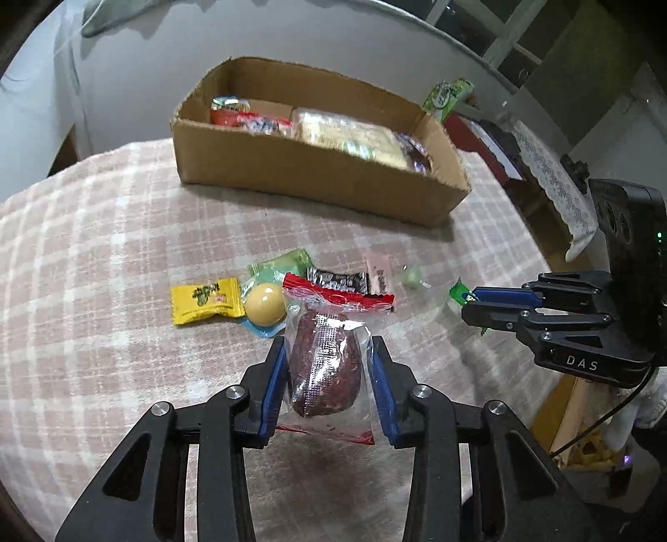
Q: Is it untrue that the yellow packet @ (193,303) is not right of the dark red snack?
A: no
Q: Which way would a fan aimed from the yellow packet @ (193,303) at the dark red snack push the air, left or right as seen by the camera?
A: right
Q: To move the cardboard box @ (211,155) farther from the middle of the picture, which way would it have to go, right or left?
A: left
Q: Suppose the cardboard box @ (211,155) gets nudged to the left in the picture; would it end up more centred?
A: no
Q: If a point cloud filter discards everything nearer than a cutoff distance, which of the yellow ball sweet or the dark red snack could survive while the other is cut?
A: the yellow ball sweet
